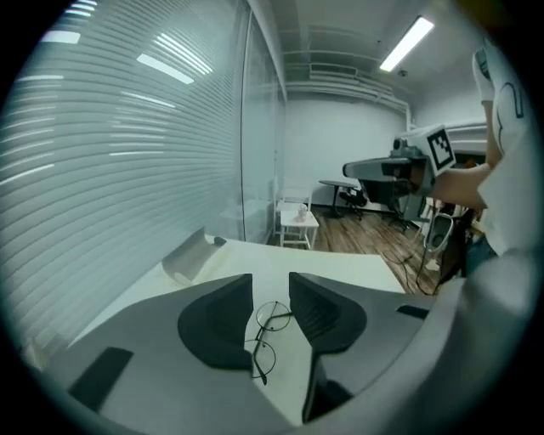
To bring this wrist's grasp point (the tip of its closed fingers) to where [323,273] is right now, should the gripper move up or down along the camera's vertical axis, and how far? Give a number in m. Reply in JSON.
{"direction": "down", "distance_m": 0.086}

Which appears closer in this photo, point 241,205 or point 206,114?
point 206,114

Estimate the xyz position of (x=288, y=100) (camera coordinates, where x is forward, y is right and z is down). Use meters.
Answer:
(2.425, 0.398, -2.723)

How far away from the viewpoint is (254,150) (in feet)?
3.150

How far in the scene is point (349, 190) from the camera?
283.5 centimetres

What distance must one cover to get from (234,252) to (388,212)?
4162mm

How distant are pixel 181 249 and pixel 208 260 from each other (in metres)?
0.081

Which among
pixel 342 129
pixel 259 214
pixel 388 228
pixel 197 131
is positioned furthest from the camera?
pixel 342 129

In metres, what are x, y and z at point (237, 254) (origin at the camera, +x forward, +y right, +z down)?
(0.337, -0.094, 0.109)

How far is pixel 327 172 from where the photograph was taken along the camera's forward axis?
9.153 feet

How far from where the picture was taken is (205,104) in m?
0.373

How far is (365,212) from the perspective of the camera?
2.836 m

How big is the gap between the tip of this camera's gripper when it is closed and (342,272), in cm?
24.8

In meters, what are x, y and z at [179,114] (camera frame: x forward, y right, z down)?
(0.287, -0.289, -0.318)

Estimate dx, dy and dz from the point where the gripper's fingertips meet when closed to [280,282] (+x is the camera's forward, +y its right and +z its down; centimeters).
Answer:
(14.9, 1.2, 9.4)

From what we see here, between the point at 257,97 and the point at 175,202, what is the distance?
42.13 inches

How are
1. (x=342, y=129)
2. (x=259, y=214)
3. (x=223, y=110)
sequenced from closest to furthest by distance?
(x=223, y=110)
(x=259, y=214)
(x=342, y=129)

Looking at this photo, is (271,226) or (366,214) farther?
(366,214)

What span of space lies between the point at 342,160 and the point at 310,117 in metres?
1.252

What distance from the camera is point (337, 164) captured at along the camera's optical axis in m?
2.698

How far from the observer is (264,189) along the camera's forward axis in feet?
4.544

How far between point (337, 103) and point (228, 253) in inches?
148.87

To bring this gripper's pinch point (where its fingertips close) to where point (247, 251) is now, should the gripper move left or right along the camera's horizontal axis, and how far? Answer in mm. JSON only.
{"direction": "left", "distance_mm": 76}

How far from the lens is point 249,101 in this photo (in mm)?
710

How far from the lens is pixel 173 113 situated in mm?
265

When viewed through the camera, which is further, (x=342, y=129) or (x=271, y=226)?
(x=342, y=129)

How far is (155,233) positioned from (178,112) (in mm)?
373
